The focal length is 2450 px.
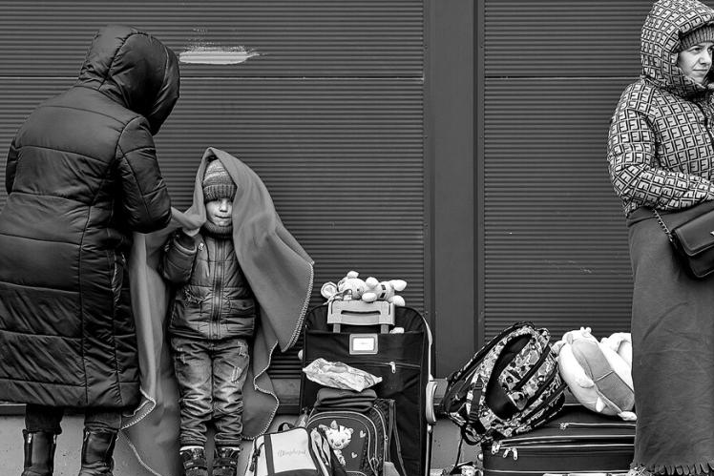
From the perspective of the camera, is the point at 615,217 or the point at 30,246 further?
the point at 615,217

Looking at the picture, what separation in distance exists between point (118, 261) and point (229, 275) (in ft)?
4.08

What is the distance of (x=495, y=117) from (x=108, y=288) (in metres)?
2.72

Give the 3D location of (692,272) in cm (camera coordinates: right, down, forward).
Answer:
(132, 14, 965)

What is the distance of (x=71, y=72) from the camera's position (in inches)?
469

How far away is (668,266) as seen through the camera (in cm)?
973

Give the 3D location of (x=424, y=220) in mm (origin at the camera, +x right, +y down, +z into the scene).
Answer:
(329, -84, 11955)

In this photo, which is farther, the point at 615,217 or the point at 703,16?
the point at 615,217

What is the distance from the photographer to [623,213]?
12.0m

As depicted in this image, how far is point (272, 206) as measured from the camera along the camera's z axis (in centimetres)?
1144

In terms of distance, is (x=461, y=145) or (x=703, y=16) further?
(x=461, y=145)

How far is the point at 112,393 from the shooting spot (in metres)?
9.97

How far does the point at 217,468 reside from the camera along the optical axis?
1114 centimetres

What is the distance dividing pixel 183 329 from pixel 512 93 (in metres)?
2.04

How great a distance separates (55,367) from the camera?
32.4 ft

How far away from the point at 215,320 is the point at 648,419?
7.75 ft

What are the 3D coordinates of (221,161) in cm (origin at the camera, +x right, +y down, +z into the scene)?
(-63, -35, 1137)

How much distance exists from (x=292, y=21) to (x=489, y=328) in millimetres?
1780

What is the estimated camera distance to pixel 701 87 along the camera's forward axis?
9.89 metres

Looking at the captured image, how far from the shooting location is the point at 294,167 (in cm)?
1195

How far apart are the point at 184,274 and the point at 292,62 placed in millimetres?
1403
